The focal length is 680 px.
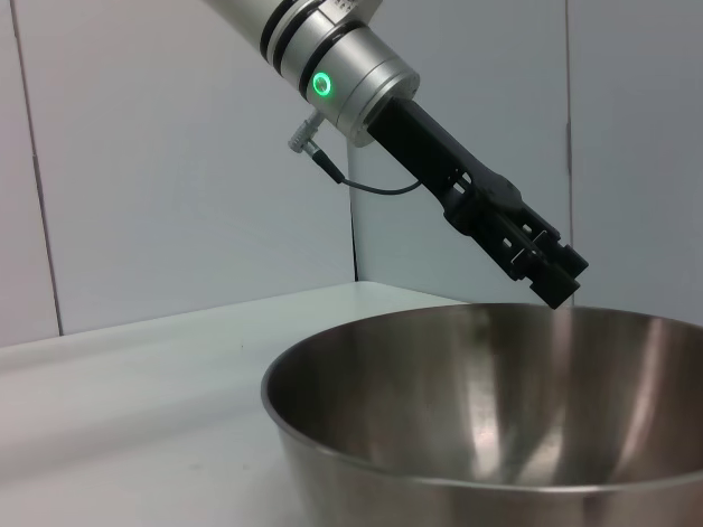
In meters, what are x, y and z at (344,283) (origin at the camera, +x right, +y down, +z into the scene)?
(-0.011, 0.030, 0.988)

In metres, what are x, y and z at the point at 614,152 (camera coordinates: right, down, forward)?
(0.235, -0.099, 0.609)

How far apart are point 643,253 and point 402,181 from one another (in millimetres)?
351

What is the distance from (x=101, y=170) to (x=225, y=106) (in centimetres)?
17.3

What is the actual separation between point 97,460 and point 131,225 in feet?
1.37

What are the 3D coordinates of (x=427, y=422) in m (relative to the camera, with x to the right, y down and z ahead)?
(0.043, 0.090, 0.383)

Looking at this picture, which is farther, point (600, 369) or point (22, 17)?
point (22, 17)

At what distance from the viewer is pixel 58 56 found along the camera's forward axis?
75.4cm

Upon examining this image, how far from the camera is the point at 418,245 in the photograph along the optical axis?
34.31 inches

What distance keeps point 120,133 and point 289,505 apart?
0.56 metres

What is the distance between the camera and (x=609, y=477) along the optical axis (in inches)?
13.69

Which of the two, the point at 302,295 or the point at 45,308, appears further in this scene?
the point at 302,295

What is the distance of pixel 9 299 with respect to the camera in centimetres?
76.2

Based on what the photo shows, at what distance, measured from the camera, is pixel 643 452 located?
13.44 inches

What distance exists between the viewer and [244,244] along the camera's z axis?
89.8cm

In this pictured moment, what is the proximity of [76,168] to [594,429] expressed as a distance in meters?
0.64

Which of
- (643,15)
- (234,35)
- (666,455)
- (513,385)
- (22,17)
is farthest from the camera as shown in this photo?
(234,35)

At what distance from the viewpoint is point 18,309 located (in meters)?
0.77

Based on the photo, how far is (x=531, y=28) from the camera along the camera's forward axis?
66.9 centimetres

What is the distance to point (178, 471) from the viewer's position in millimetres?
427

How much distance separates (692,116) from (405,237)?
40.9 centimetres

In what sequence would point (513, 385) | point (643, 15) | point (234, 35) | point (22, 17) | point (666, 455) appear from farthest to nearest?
1. point (234, 35)
2. point (22, 17)
3. point (643, 15)
4. point (513, 385)
5. point (666, 455)
